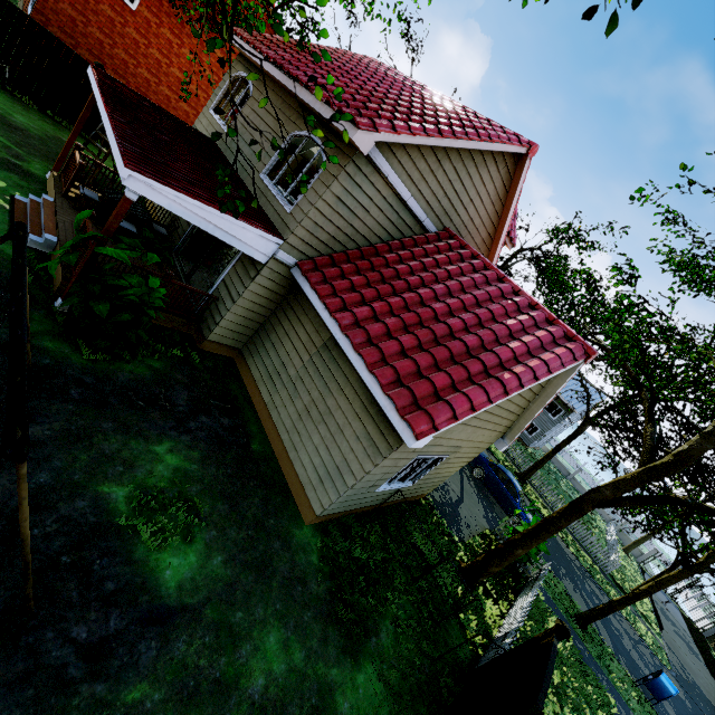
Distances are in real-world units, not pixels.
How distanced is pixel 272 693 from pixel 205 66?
2379 cm

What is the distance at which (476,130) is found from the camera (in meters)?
8.56

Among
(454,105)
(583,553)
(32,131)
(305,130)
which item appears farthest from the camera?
(583,553)

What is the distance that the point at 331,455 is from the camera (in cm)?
752

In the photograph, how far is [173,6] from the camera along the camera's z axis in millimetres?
15133

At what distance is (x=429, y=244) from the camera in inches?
393

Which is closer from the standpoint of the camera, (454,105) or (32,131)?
(454,105)

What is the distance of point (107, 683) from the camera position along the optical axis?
12.3 ft

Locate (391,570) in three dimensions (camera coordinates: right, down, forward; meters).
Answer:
(0.80, 5.02, 8.43)

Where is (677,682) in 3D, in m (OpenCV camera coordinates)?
(16.86, 17.09, 18.83)

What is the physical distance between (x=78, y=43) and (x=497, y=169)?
18496mm

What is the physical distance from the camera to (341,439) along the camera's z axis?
7.46 meters

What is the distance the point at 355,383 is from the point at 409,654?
539 centimetres

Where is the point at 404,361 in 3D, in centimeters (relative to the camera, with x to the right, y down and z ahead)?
(93, 8, 697)

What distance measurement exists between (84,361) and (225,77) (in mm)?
10794

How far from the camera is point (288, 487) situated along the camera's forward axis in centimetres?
795

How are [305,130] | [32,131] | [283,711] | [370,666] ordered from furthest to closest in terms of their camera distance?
[32,131]
[305,130]
[370,666]
[283,711]

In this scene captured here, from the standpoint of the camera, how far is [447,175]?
9.17 m

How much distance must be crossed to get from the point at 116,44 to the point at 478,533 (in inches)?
1009

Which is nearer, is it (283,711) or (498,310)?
(283,711)

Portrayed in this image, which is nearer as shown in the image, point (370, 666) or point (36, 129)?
point (370, 666)

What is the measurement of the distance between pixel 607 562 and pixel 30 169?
38177 mm

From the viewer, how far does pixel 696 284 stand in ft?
34.0
